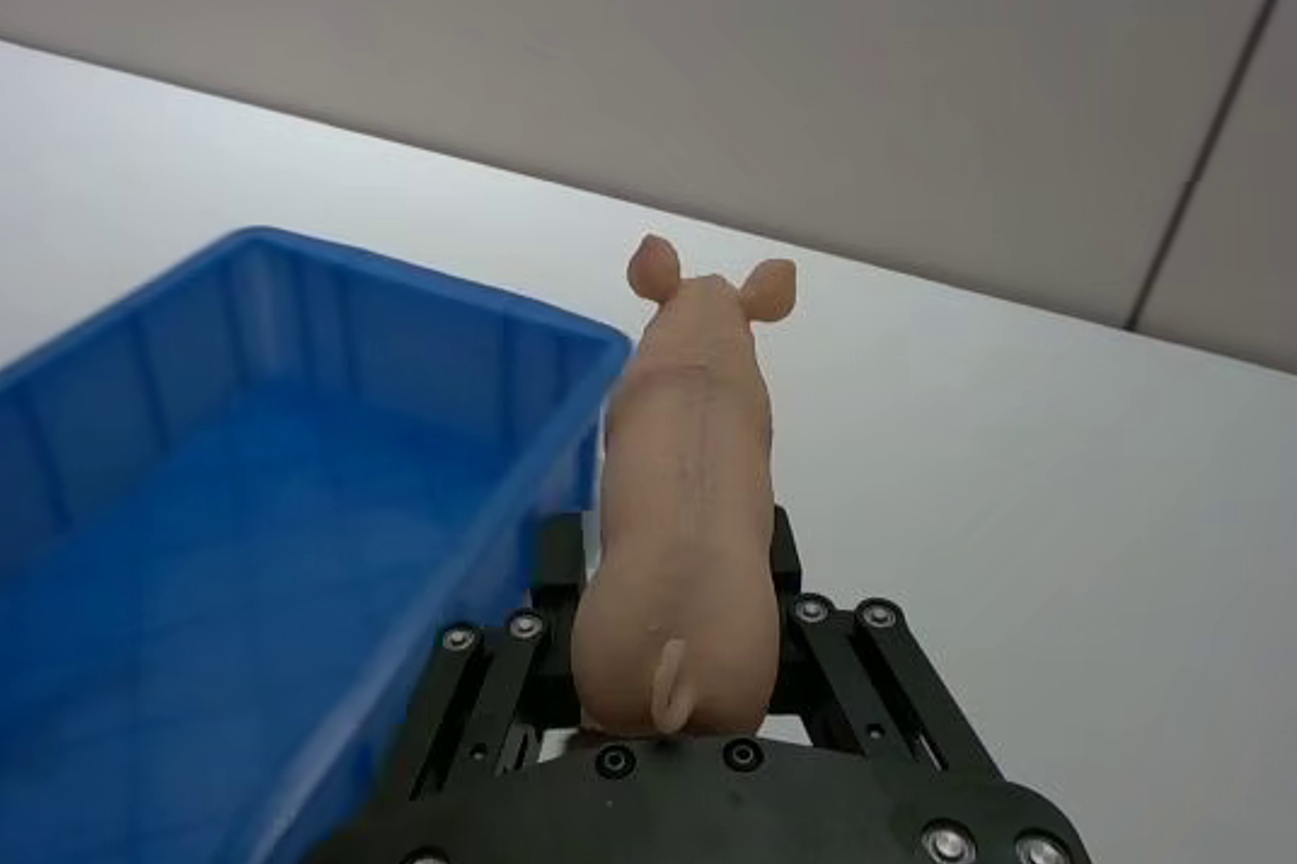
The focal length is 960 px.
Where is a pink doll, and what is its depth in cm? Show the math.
Pixel: (681, 492)
Edge pixels: (601, 483), (772, 491)
Apparent size = sqrt((772 - 601)^2 + (491 - 483)^2) = 171 px
True size ≈ 2.7 cm
Distance = focal length * true size / apparent size = 960 * 2.7 / 171 = 15.2 cm
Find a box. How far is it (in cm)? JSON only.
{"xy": [158, 543], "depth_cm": 33.9}
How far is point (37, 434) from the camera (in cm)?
31.5
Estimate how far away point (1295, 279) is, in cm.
48.3
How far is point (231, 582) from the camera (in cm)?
33.0
